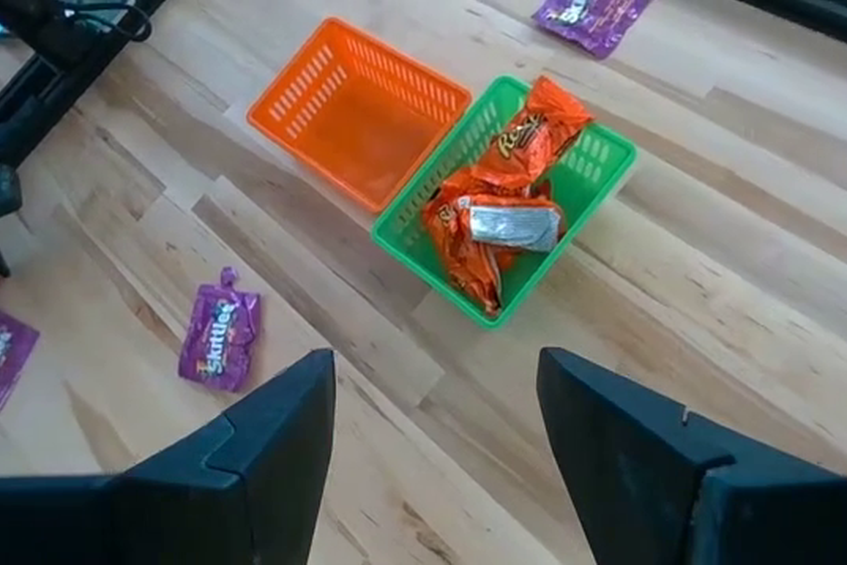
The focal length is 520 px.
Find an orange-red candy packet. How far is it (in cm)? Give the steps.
Position in the image: (551, 120)
Edge pixels: (495, 191), (568, 94)
Size in pixels = √((568 − 495)² + (191 − 94)²) = 121 px
Actual size ≈ 7.8 cm
Distance = focal length × actual size ÷ size in pixels = 520 × 7.8 ÷ 121 = 33.5 cm
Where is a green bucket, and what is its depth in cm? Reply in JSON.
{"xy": [589, 171], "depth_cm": 37.4}
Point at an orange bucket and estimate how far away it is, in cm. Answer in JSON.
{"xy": [358, 108], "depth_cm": 45.5}
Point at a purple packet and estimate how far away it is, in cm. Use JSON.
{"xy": [0, 351], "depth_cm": 49.3}
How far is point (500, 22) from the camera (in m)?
0.442
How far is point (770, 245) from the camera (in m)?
0.345
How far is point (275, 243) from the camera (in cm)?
44.5
